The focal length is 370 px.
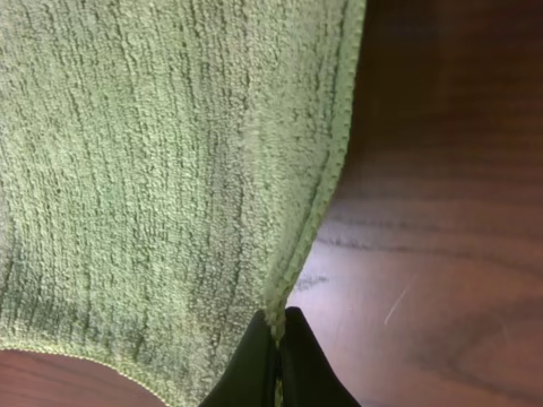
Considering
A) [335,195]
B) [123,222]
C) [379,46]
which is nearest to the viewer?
[379,46]

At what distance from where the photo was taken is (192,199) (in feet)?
0.452

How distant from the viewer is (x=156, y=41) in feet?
0.395

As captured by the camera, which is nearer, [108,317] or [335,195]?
[335,195]

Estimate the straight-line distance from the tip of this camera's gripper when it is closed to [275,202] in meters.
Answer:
0.050

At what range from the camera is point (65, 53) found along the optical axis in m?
0.131

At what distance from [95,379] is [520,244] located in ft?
0.722

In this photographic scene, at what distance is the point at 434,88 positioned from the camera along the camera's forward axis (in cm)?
10.8

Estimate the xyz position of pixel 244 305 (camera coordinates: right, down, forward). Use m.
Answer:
(-0.010, 0.040, 0.142)

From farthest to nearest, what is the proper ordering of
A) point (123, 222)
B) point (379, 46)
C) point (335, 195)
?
point (123, 222) > point (335, 195) > point (379, 46)

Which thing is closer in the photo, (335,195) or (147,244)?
(335,195)

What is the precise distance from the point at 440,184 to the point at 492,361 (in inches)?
2.85

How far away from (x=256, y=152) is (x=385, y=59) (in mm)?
50

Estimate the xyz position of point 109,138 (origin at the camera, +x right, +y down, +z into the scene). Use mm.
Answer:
(-62, -25, 139)

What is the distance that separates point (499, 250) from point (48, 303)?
0.625 ft

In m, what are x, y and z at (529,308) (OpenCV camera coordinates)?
(0.088, 0.036, 0.124)

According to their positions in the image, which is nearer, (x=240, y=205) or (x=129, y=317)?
(x=240, y=205)

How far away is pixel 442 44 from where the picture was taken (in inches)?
4.08

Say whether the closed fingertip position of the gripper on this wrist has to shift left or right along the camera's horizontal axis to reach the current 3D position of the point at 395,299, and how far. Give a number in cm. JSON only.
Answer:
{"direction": "right", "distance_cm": 4.7}

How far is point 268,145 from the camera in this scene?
12.3 cm

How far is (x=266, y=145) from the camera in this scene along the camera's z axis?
12.4 centimetres

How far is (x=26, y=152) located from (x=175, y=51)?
83 millimetres

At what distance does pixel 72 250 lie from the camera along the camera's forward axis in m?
0.163

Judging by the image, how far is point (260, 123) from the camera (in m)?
0.121

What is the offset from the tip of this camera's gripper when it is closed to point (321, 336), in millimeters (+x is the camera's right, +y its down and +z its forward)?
(21, 21, 59)

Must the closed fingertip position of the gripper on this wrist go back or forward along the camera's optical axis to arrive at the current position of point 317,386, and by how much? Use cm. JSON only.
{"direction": "back", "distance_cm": 3.4}

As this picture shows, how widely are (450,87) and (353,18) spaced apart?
35 millimetres
